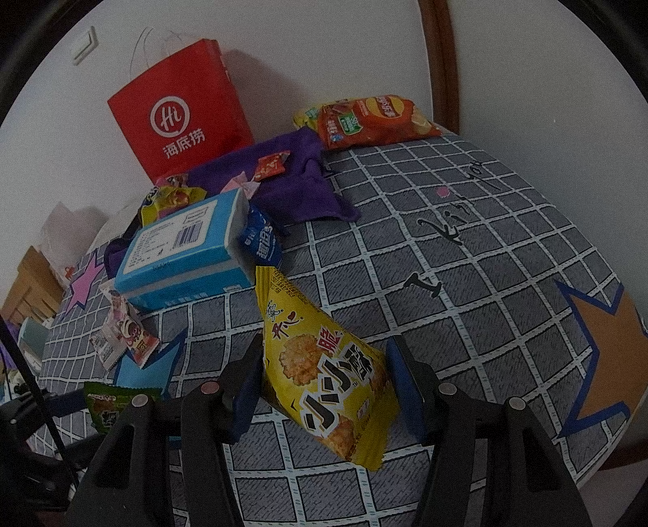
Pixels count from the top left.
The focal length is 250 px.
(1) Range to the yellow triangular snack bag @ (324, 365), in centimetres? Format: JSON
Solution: {"estimate_cm": 8.3}
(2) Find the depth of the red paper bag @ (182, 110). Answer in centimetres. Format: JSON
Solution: {"estimate_cm": 31.5}
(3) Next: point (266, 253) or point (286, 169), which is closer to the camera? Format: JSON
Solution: {"estimate": "point (266, 253)"}
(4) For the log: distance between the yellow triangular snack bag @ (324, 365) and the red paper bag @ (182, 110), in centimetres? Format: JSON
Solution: {"estimate_cm": 47.8}
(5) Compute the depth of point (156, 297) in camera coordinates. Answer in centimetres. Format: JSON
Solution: {"estimate_cm": 21.0}
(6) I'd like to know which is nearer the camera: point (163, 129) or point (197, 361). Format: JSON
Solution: {"estimate": "point (197, 361)"}
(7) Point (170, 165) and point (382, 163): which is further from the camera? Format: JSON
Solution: {"estimate": "point (170, 165)"}
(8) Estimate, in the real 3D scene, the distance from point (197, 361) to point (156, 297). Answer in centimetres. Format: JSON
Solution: {"estimate_cm": 8.8}
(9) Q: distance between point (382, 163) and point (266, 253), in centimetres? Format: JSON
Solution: {"estimate_cm": 21.6}
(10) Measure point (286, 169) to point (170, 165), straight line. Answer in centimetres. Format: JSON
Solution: {"estimate_cm": 26.9}
